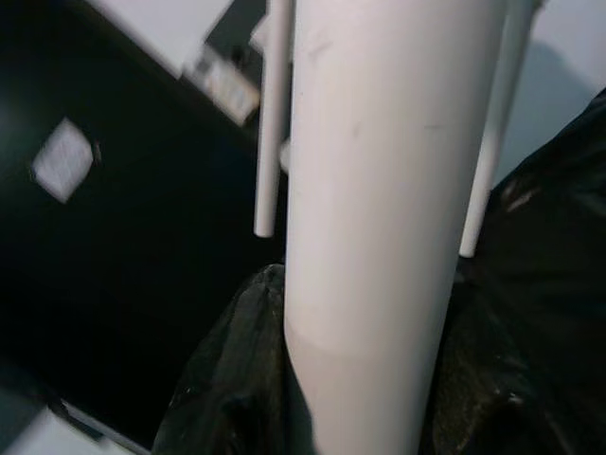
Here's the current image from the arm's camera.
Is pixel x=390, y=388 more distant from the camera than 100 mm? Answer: No
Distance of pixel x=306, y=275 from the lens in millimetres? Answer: 66
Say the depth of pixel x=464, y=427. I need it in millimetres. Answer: 60
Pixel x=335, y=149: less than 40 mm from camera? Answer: No
